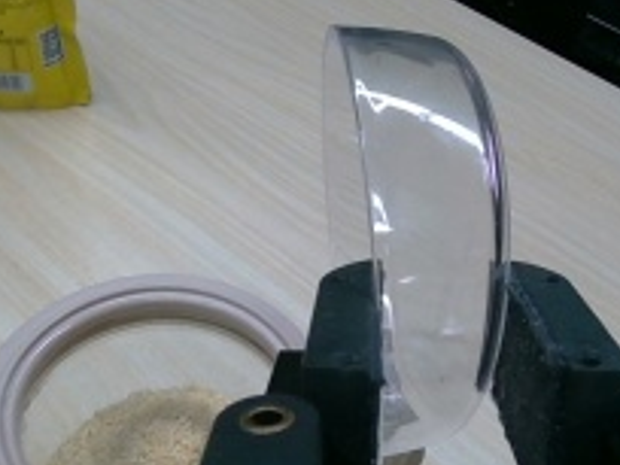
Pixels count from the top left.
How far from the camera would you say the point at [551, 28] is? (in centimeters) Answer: 181.2 centimeters
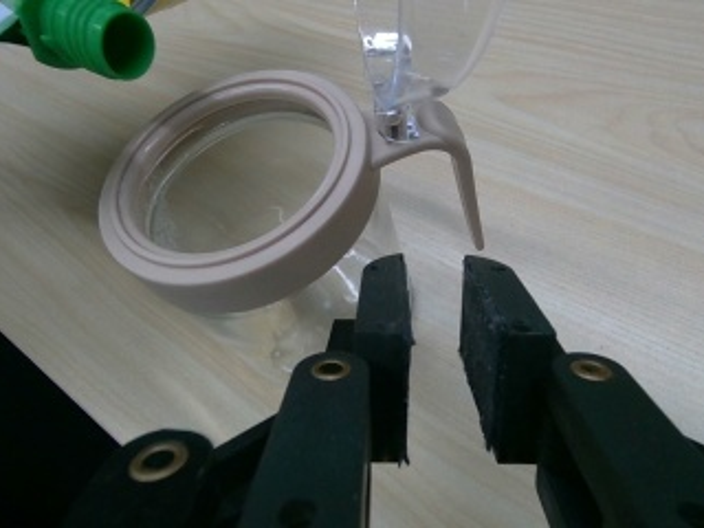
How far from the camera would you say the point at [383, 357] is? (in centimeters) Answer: 7.8 centimeters
